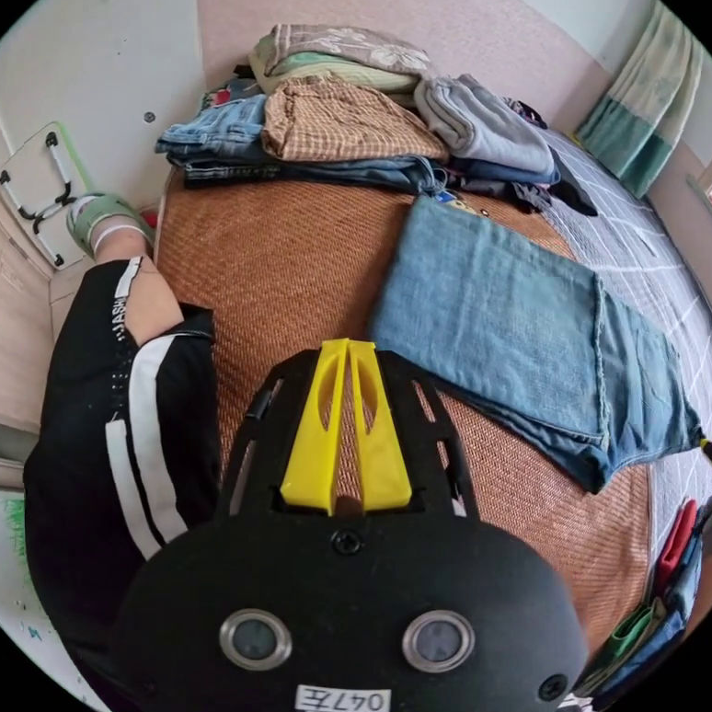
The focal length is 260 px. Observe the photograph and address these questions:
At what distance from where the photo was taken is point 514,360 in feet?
1.09

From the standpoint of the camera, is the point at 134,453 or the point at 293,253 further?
the point at 293,253

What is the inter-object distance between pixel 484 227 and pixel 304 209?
1.056 ft

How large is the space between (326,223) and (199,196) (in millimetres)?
245

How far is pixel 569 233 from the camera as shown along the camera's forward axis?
1.578 ft

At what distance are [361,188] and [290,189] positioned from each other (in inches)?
4.89

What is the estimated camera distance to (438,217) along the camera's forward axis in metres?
0.40

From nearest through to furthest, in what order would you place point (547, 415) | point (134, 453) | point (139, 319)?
point (134, 453) → point (139, 319) → point (547, 415)

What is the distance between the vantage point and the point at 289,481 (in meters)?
0.07

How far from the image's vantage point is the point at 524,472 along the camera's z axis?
291 mm

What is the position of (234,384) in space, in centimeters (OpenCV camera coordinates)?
(-13.9, 3.3, 27.6)

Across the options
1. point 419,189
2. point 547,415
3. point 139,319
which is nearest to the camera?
point 139,319

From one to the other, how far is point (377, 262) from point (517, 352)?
0.796 feet

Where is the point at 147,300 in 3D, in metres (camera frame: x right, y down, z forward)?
(-0.243, -0.062, 0.239)

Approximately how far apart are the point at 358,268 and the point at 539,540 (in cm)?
47.2

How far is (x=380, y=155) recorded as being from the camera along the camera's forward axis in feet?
1.17

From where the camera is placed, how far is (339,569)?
0.143ft

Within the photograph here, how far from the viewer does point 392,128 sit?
382 millimetres

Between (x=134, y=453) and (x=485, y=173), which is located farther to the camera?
(x=485, y=173)

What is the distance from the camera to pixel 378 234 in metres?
0.37

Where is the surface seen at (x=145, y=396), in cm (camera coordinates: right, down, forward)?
(-18.0, 3.7, 17.8)

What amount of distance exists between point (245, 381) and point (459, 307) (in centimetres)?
29.5

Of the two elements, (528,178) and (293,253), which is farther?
(528,178)
